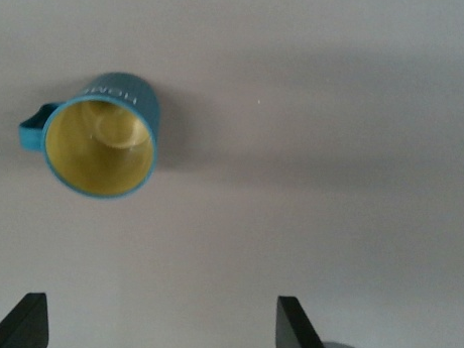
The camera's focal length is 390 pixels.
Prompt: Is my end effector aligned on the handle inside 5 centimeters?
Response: no

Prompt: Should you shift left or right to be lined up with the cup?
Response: left

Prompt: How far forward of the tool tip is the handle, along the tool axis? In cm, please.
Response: 13.8

